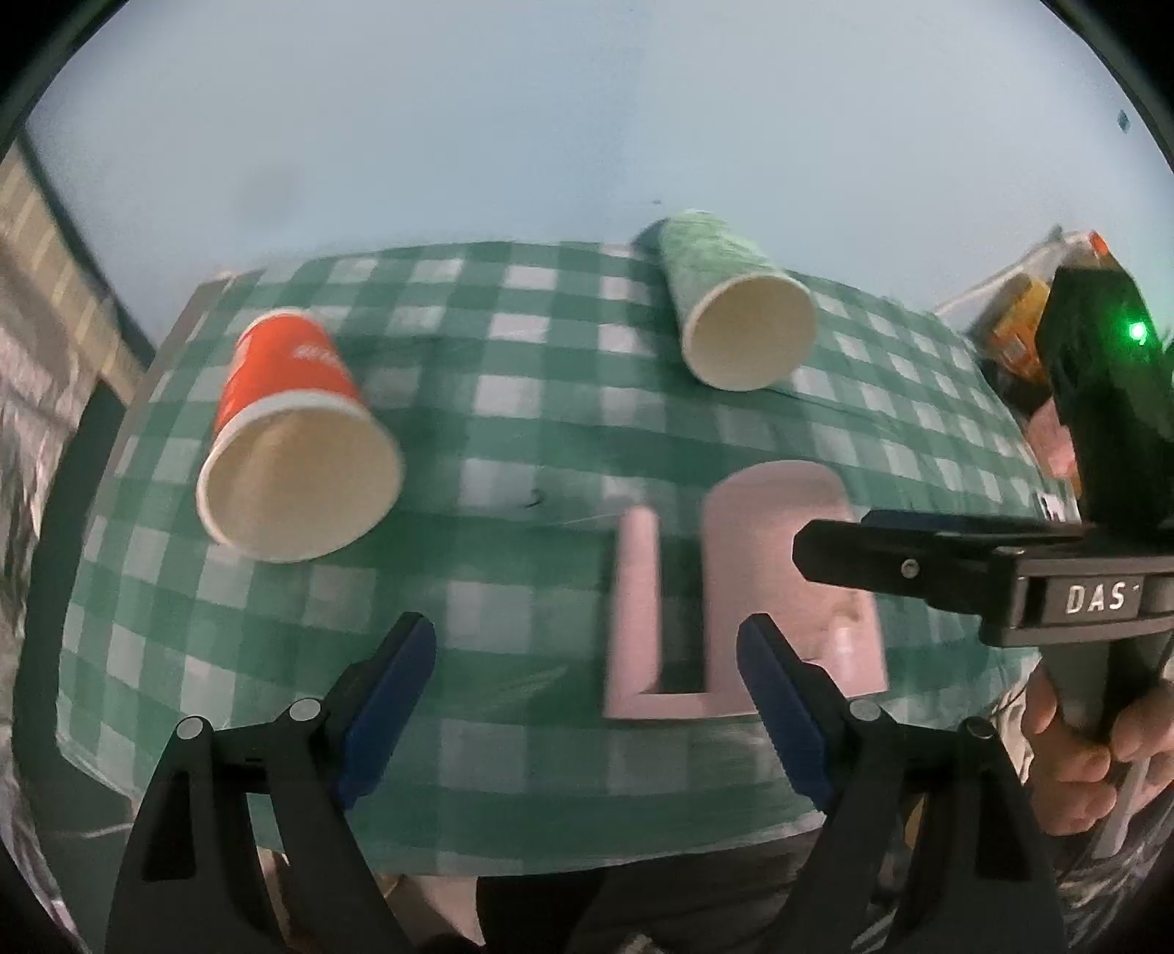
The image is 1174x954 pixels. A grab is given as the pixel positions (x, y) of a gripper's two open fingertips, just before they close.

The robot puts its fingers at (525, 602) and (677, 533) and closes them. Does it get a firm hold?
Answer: No

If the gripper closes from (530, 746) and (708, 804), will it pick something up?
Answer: No

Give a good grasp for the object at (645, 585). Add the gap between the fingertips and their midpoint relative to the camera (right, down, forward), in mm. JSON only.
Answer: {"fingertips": [[555, 704], [730, 627]], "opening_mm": 85, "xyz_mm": [27, 71, 178]}

